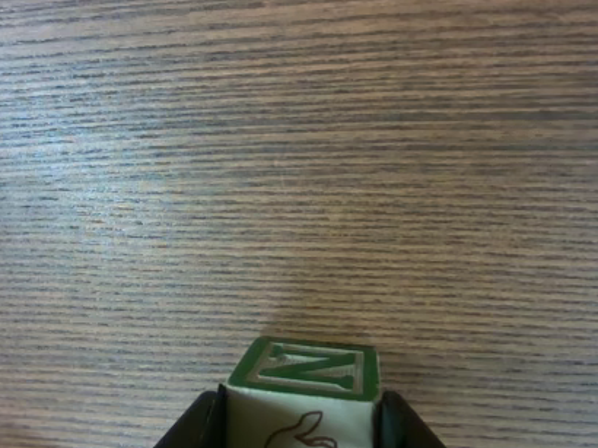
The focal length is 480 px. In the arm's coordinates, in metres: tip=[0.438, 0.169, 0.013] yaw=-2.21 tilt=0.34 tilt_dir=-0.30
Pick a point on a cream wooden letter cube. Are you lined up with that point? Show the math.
Cream wooden letter cube: at (301, 381)
Spot straight below the gripper: (300, 415)
Offset right in the image ≈ 0.000 m
Offset up in the image ≈ 0.008 m
Image right, in the arm's axes = (cos(yaw), sin(yaw)) = (cos(-2.21), sin(-2.21)) = (-0.597, -0.803)
Image up, in the arm's axes = (-sin(yaw), cos(yaw)) = (0.803, -0.597)
Move = offset right × image right + offset up × image up = 0.000 × (-0.597, -0.803) + 0.008 × (0.803, -0.597) = (0.006, -0.005) m
New position = tip + move = (0.438, 0.169) + (0.006, -0.005) = (0.444, 0.164) m
Length of the move = √(0.006² + (-0.005)²) = 0.008 m
Lined up (within 0.02 m)? 0.008 < 0.02, so yes
